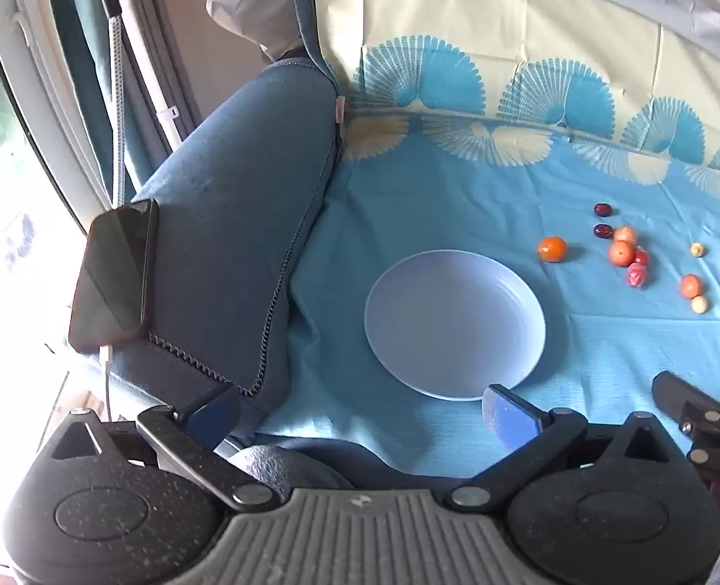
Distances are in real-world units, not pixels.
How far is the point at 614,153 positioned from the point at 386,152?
0.48m

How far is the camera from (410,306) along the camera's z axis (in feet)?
1.35

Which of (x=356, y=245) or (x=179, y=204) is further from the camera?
(x=356, y=245)

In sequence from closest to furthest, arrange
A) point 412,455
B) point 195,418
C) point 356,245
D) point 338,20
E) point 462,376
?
point 195,418, point 412,455, point 462,376, point 356,245, point 338,20

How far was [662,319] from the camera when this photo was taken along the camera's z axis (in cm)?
36.8

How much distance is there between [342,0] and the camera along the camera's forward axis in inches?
21.28

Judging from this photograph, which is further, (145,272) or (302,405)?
(302,405)

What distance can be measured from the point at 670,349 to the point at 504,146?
1.552 feet

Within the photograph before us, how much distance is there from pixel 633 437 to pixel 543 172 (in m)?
0.62

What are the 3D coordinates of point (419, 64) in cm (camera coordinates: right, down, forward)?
(11.0, -43.2, 60.0)

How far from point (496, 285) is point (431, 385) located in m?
0.15

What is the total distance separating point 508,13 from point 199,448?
769 millimetres

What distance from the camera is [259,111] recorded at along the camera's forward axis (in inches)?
18.79

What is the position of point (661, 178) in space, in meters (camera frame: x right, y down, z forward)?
(0.621, -0.238, 0.550)

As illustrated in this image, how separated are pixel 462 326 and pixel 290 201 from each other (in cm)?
25.9

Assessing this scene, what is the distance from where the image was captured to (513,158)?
0.61 metres

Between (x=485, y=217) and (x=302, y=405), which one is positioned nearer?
(x=302, y=405)

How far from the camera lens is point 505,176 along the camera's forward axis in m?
0.58

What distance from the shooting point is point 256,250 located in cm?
37.1

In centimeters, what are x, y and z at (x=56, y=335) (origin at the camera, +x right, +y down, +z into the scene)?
(-25.4, 3.5, 23.1)

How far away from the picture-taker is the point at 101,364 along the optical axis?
21.4cm

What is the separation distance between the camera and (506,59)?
563 mm

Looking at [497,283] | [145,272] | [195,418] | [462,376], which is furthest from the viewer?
[497,283]
